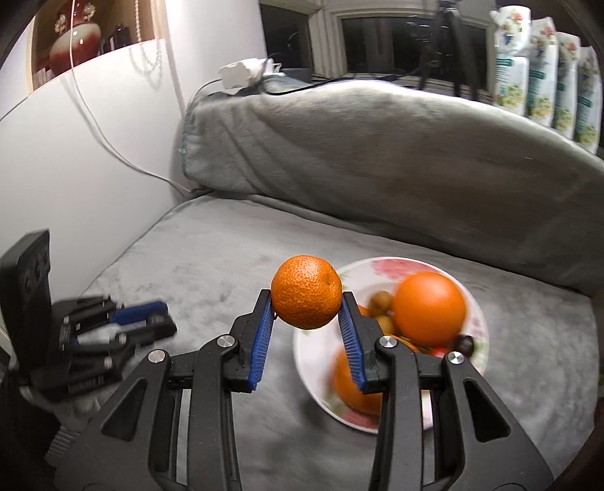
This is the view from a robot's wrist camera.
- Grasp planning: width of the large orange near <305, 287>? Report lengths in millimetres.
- roughly 34 millimetres
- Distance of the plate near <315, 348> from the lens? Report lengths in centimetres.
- That's 18.7 centimetres.
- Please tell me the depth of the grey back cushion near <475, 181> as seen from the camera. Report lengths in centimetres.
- Approximately 19.9 centimetres.
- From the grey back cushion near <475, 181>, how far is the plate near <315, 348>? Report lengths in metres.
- Close to 0.239 metres.
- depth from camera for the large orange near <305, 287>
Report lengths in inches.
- Somewhere near 4.1 inches.
